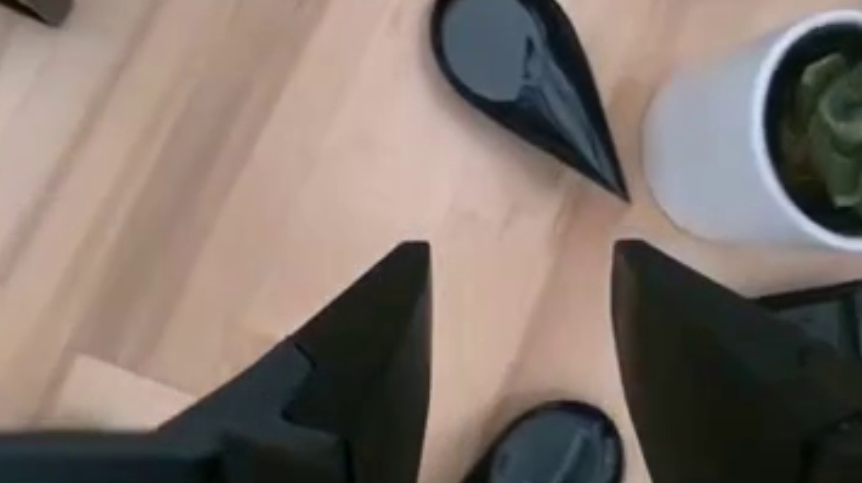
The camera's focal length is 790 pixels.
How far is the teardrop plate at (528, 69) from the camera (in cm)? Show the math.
Physical size ≈ 4.3 cm
Opposite edges: (509, 130), (573, 33)
Size in the image = √((573 - 509)² + (130 - 33)²) = 116 px
Distance from the camera = focal length × physical size / size in the image = 790 × 4.3 / 116 = 29.3 cm
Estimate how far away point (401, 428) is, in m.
0.081
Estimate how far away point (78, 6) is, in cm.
25.5
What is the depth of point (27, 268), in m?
0.244
